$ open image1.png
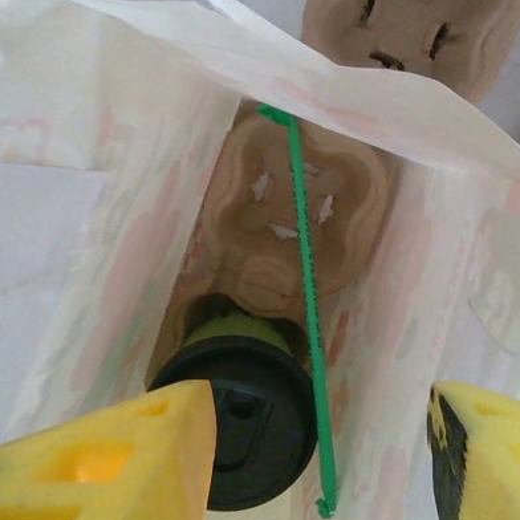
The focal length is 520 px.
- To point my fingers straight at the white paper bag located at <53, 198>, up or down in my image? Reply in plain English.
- To line up on the white paper bag located at <53, 198>, the camera view shows the gripper should go up.
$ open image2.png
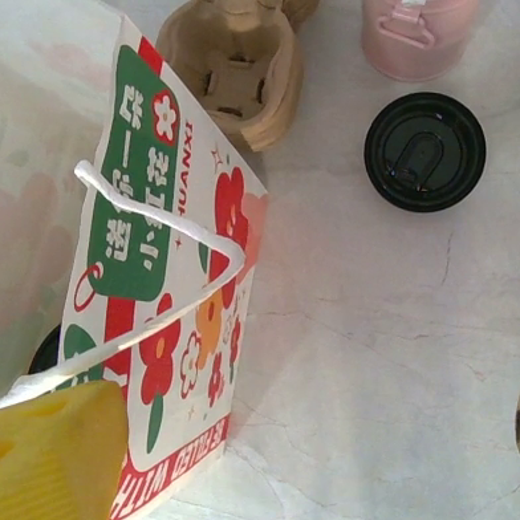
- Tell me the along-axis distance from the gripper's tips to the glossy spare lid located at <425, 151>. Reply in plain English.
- To be level with the glossy spare lid located at <425, 151>, the gripper must still advance 318 millimeters.
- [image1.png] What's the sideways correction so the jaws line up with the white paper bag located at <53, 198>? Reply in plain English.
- The lateral move that lines the hand up with the white paper bag located at <53, 198> is 64 millimeters left.
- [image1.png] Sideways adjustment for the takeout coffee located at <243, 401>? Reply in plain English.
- The off-center distance of the takeout coffee located at <243, 401> from the gripper centerline is 35 millimeters left.
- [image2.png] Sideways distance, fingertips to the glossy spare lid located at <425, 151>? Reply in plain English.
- Measured sideways from the fingers, the position of the glossy spare lid located at <425, 151> is 85 millimeters right.
